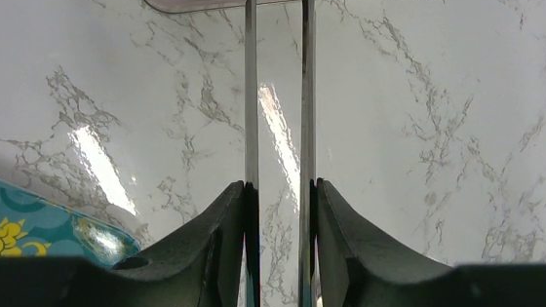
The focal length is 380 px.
- Sharing only one half of the picture, right or left, which half would mostly leave out the teal flowered tray at column 12, row 221?
= right
- From which side should air be blown at the teal flowered tray at column 12, row 221 to move it toward the photo's middle, left or right?
= left
